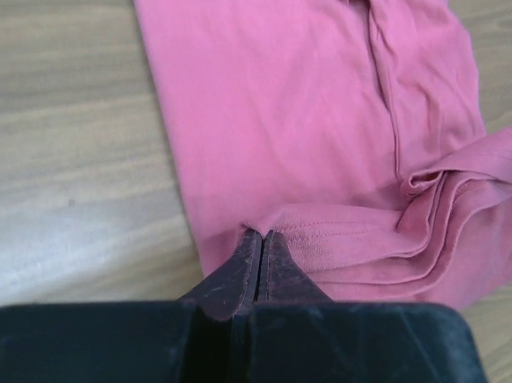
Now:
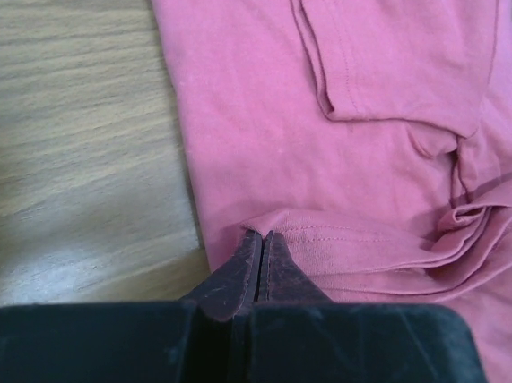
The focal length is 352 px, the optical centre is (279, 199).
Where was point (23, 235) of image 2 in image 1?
out of view
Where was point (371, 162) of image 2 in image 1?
out of view
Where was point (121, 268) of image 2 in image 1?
[48, 1]
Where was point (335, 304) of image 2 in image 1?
on the gripper
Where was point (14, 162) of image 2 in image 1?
out of view
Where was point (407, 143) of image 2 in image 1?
out of view
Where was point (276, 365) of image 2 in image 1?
on the gripper
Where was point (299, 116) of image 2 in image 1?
out of view
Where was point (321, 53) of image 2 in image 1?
out of view
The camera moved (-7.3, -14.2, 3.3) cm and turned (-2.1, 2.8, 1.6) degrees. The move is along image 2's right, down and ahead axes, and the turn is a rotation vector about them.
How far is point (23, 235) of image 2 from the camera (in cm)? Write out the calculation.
Match in image 1: out of view, so can't triangulate
Estimated depth ≈ 13.6 cm
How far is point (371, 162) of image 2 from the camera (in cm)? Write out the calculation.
Match in image 1: out of view, so can't triangulate
Estimated depth ≈ 20.5 cm
